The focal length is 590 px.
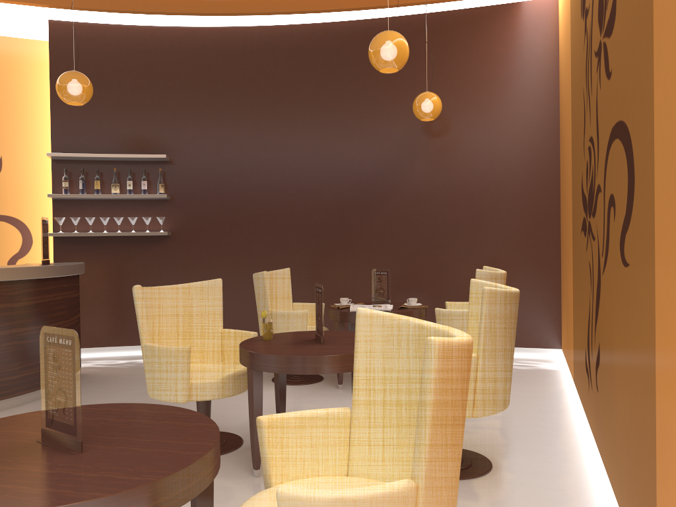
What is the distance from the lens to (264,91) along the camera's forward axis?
6.82 metres

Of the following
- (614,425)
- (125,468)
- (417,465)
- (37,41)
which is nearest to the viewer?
(417,465)

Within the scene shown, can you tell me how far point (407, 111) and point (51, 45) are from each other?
4051 mm

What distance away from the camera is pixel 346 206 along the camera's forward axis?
6.74 m

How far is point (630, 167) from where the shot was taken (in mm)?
2159

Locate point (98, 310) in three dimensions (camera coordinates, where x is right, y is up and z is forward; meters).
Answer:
(-2.75, -0.65, 6.70)

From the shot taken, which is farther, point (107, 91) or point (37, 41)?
point (37, 41)

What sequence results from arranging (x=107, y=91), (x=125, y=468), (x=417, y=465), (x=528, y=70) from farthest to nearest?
1. (x=107, y=91)
2. (x=528, y=70)
3. (x=125, y=468)
4. (x=417, y=465)

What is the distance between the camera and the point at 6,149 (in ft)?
23.1

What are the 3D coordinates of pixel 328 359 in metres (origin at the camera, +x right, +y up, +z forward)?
(-0.05, -0.53, 2.95)

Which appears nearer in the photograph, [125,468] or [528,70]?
[125,468]

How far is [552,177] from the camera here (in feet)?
20.3

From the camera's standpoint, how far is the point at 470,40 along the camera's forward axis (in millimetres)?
6395

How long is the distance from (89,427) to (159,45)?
5913 mm

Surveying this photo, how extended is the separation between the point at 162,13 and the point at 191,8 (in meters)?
0.32

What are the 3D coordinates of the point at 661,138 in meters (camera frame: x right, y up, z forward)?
(0.92, 0.33, 1.66)

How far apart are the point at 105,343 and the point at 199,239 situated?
1593 mm

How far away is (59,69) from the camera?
6.57 m

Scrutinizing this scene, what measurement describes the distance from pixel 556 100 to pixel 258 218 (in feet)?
11.5

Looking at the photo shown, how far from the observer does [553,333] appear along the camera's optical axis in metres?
6.20

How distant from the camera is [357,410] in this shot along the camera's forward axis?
1.98 metres

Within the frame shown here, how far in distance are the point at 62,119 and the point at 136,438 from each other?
5.86m

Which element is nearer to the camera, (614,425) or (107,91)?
(614,425)
